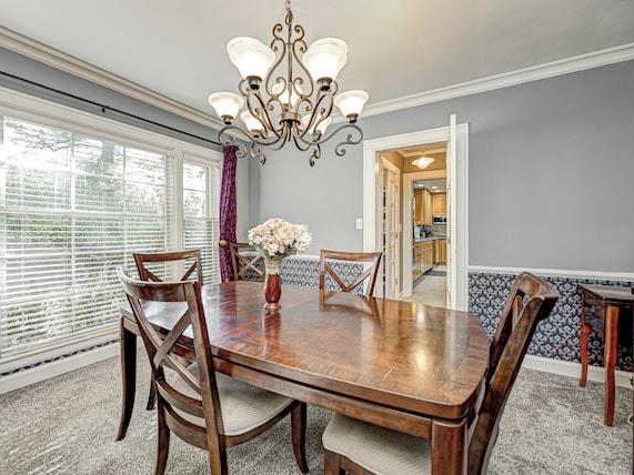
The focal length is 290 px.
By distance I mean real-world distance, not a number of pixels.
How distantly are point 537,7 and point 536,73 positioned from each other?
898 mm

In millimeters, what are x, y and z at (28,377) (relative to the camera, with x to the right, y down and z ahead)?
(-2167, 1055, 2092)

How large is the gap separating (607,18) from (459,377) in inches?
102

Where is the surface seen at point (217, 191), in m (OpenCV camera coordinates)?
(-1.30, -0.60, 3.69)

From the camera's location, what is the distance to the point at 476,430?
793 mm

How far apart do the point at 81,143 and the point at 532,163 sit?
12.9ft

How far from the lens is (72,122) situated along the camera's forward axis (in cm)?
234

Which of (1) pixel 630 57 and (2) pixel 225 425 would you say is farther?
(1) pixel 630 57

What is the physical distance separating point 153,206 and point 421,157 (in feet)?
13.7

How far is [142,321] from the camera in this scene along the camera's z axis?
1095 mm

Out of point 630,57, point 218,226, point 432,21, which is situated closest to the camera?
point 432,21

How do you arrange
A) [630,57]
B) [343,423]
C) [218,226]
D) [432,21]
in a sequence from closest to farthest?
[343,423], [432,21], [630,57], [218,226]

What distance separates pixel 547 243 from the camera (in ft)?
8.26

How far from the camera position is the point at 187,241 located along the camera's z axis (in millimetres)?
3342

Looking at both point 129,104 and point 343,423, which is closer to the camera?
point 343,423

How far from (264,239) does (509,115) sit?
2591mm

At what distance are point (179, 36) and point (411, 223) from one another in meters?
4.40

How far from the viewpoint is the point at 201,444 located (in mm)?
1044

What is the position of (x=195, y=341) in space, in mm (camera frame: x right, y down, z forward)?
(-399, 342, 931)

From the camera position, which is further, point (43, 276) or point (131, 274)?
point (131, 274)

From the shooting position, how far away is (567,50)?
2261mm

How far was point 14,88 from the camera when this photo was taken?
6.70 feet

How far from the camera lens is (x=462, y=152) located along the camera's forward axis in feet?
9.22
